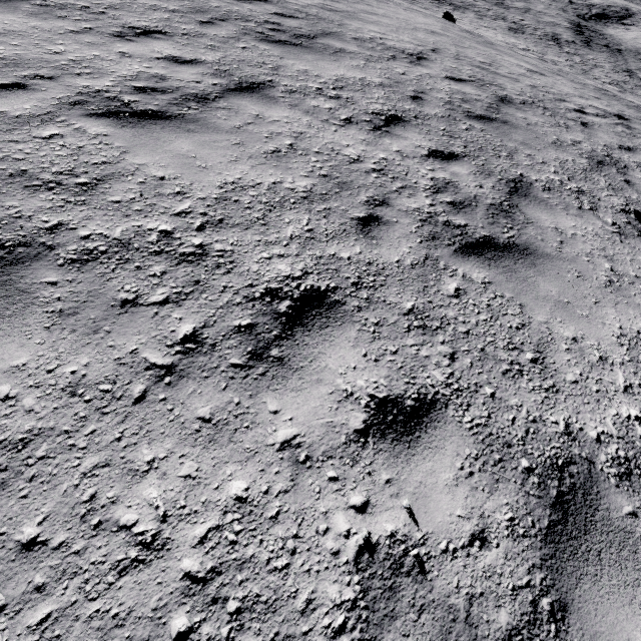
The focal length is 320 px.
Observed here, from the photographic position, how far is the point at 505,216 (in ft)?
13.1

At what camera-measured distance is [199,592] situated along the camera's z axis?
143 centimetres

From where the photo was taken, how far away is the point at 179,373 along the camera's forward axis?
1.98 m

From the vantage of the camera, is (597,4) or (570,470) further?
(597,4)

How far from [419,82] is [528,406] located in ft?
22.1

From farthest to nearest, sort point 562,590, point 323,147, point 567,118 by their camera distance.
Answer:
point 567,118
point 323,147
point 562,590

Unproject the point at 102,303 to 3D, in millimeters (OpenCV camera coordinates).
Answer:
(-1456, -110, 2143)

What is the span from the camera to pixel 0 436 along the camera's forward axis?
161 centimetres

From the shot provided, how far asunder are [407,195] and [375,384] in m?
2.52

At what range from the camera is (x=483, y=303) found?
2959 mm

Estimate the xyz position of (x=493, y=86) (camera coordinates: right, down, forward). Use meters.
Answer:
(4.08, -5.52, 7.57)

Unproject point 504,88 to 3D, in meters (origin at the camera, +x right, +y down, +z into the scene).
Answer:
(4.42, -5.57, 7.70)

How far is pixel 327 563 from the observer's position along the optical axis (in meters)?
1.58

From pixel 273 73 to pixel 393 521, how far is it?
20.4 ft

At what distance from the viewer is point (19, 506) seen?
148cm

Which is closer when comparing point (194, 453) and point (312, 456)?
point (194, 453)

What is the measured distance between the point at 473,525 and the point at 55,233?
3.43 meters

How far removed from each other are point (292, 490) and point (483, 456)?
49.7 inches

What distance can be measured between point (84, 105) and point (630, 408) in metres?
6.02

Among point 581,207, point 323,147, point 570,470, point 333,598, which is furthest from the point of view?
point 581,207

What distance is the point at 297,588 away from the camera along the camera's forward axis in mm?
1506

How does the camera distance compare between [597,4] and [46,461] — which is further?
[597,4]

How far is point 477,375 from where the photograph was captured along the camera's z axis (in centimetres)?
247
